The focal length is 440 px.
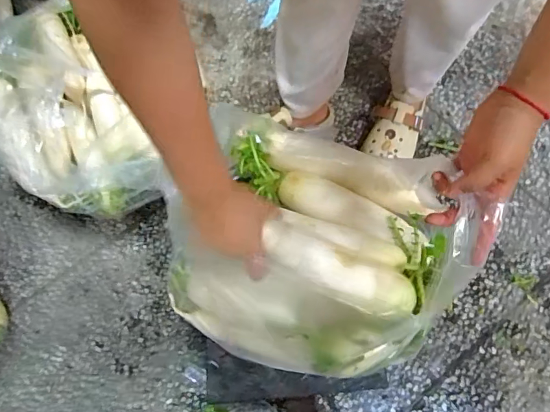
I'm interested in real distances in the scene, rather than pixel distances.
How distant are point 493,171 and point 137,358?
2.267ft

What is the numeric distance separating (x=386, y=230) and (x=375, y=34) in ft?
1.93

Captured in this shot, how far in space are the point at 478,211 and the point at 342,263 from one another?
0.564ft

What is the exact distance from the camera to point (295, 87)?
81.0 centimetres

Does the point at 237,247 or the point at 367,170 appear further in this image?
the point at 367,170

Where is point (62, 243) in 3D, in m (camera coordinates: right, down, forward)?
(-0.425, 0.075, 0.871)

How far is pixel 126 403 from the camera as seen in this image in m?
0.78

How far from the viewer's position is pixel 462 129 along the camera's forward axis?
96.1 cm

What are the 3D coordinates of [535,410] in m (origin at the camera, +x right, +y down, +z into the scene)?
(0.460, 0.361, 0.768)

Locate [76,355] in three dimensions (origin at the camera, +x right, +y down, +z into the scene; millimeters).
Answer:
(-370, 279, 812)

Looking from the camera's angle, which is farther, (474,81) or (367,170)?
(474,81)

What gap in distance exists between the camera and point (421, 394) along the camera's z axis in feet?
2.57

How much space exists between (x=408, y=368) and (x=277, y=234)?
0.45 metres

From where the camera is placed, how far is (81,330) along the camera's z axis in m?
0.83

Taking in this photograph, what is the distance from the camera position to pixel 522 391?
780mm

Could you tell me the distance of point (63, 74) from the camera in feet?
2.53

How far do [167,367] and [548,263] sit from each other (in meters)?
0.76

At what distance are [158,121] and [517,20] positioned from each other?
3.374 feet

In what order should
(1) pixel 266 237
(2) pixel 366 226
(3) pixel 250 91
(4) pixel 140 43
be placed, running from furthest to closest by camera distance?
(3) pixel 250 91 > (2) pixel 366 226 > (1) pixel 266 237 > (4) pixel 140 43

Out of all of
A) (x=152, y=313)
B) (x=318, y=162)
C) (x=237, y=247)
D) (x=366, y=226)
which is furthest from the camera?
(x=152, y=313)

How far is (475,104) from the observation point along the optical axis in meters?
0.98

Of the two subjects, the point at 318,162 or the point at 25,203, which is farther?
the point at 25,203

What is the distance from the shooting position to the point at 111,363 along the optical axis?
2.645ft
